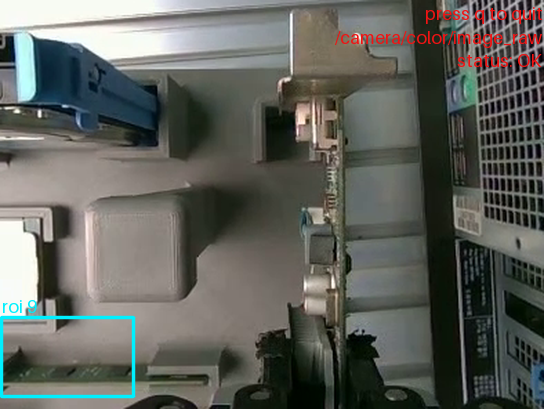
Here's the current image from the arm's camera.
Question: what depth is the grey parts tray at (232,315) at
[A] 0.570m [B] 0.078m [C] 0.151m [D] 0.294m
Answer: D

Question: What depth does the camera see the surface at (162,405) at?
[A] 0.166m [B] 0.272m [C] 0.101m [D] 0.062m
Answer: C

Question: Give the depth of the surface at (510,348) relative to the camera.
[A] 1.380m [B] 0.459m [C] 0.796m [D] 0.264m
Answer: D

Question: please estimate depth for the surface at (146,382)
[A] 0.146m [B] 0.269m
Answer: B

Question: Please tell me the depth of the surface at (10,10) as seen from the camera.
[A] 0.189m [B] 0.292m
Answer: B

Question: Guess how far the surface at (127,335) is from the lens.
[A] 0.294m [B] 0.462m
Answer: A

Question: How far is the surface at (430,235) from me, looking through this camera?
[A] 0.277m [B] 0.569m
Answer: A

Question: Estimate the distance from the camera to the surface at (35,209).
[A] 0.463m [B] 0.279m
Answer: B

